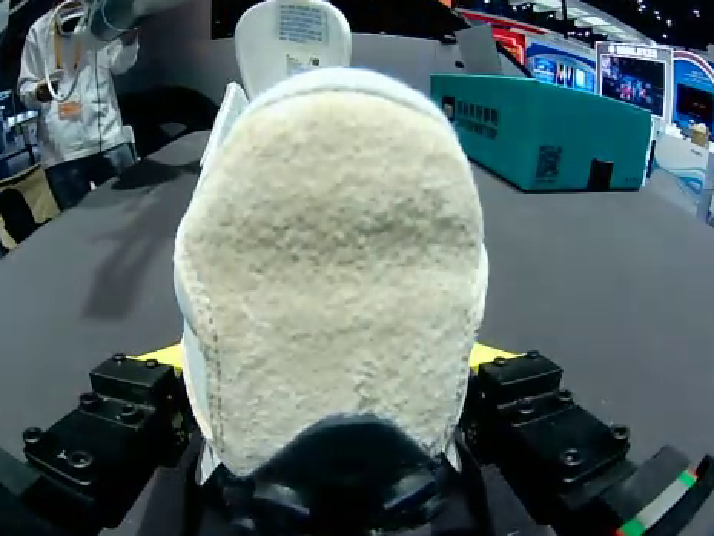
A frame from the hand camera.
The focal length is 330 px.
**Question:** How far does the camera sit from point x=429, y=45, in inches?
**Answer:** 82.8 in

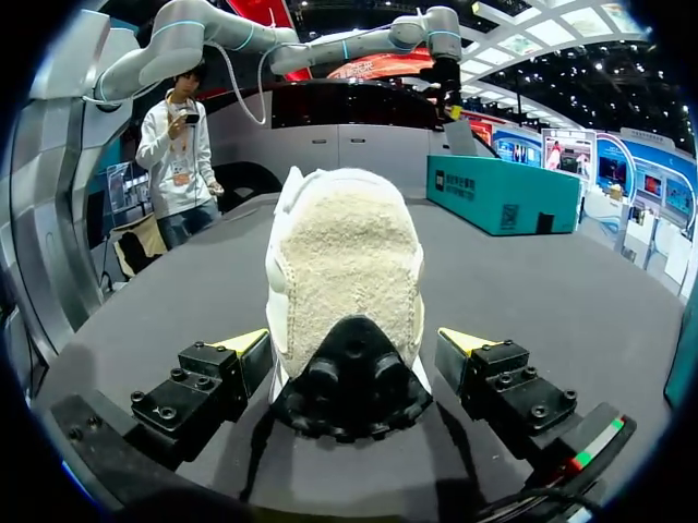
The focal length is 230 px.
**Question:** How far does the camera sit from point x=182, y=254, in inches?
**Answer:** 13.2 in

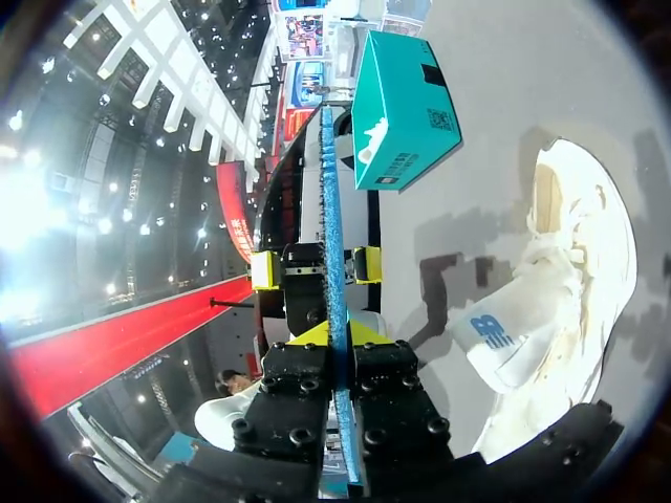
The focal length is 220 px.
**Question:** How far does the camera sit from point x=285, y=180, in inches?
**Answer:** 101.5 in

